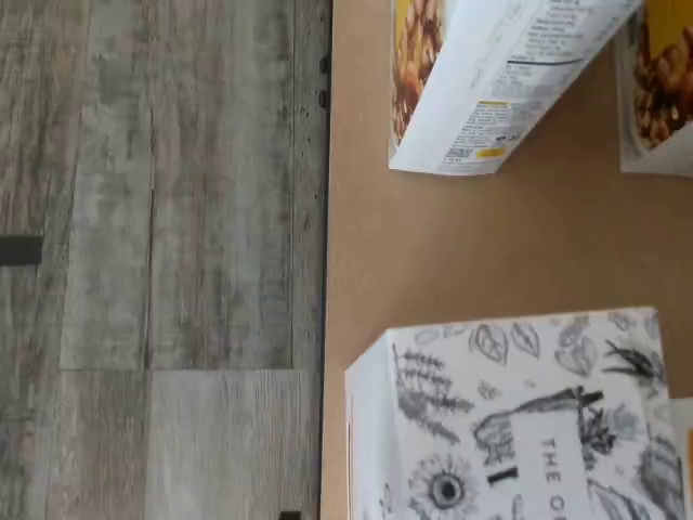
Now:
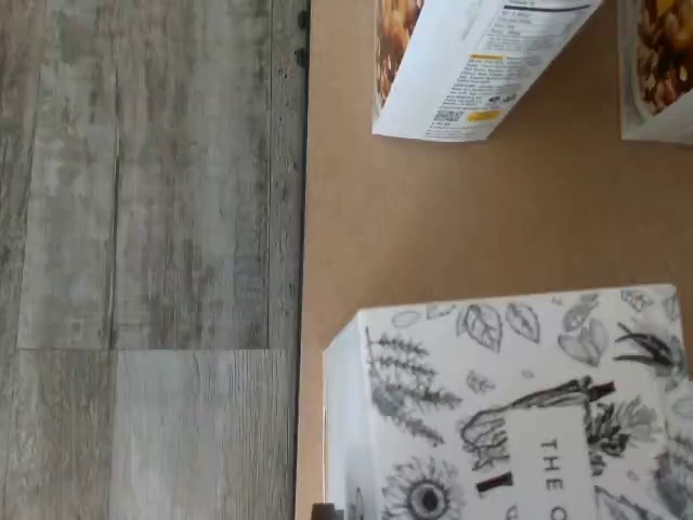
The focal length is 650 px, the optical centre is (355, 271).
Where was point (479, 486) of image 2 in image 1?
[489, 479]
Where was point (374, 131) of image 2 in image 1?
[390, 166]
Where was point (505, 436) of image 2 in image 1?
[511, 436]
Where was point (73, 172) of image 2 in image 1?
[111, 205]
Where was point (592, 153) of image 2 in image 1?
[594, 184]
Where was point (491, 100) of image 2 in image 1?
[497, 139]
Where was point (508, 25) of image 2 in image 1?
[511, 76]
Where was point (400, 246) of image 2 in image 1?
[415, 272]
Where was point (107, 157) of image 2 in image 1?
[143, 191]
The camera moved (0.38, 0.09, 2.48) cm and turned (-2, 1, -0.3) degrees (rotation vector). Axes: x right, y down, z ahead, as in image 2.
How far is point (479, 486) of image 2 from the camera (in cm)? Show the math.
Match in image 1: (489, 479)
Lens distortion: small
With the camera's turn undone = (489, 479) rotated by (2, -1, 0.3) degrees = (475, 454)
Disparity in y = 454 - 486 = -32 px
Pixels from centre = 454 - 271 = 183 px
Depth = (focal length × move down - pixels from centre × move ahead) / disparity = (650 × 0.09 - 183 × 2.48) / (-32) = (58.5 - 453.84) / (-32) = -395.34 / (-32) = 12.4 cm
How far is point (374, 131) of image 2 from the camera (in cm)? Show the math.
Match in image 1: (390, 166)
Lens distortion: small
With the camera's turn undone = (390, 166) rotated by (2, -1, 0.3) degrees = (379, 143)
Disparity in y = 143 - 131 = 12 px
Pixels from centre = 143 - 271 = -128 px
Depth = (focal length × move down - pixels from centre × move ahead) / disparity = (650 × 0.09 - (-128) × 2.48) / 12 = (58.5 - (-317.44)) / 12 = 375.94 / 12 = 31.3 cm
